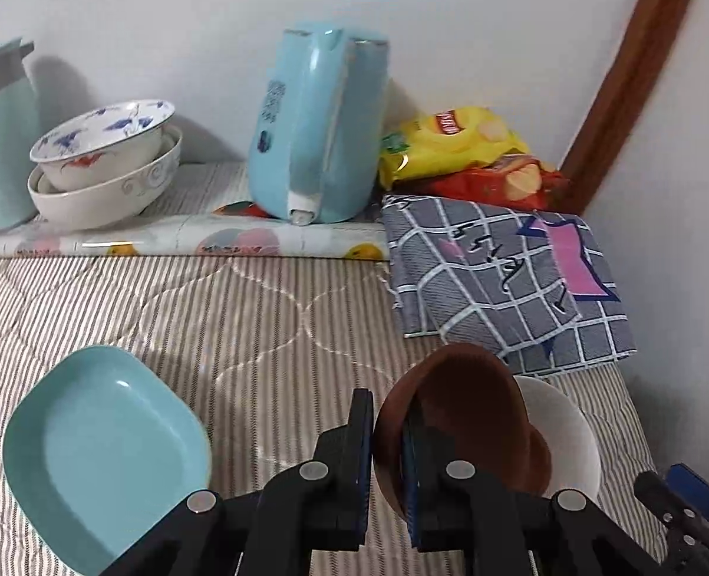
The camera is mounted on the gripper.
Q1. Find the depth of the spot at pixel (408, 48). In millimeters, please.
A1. 383 mm

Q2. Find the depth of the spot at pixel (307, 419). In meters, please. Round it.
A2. 0.25 m

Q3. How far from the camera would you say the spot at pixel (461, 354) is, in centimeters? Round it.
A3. 12 cm

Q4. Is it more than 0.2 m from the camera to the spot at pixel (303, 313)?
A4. Yes

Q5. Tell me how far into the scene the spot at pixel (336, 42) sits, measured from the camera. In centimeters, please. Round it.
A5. 22 cm

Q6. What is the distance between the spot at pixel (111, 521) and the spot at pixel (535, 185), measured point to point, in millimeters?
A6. 479 mm

